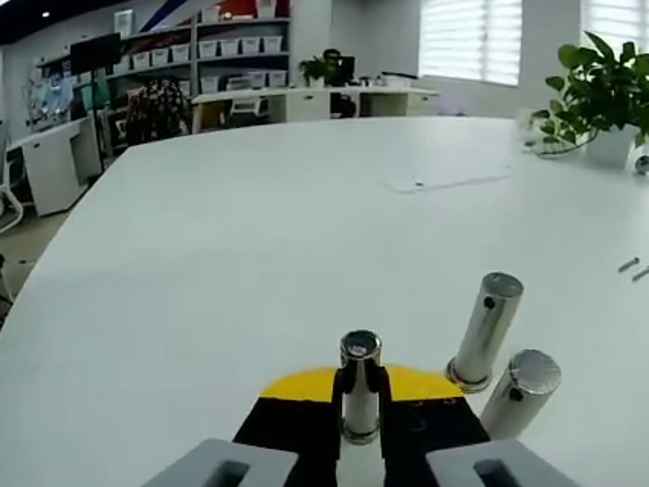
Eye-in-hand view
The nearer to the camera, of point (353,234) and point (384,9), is point (353,234).
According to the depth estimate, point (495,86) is 263 cm from the camera.
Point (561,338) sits 17 cm from the camera.
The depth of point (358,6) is 455 cm.
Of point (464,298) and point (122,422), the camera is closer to point (122,422).
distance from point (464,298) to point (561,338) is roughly 8 cm
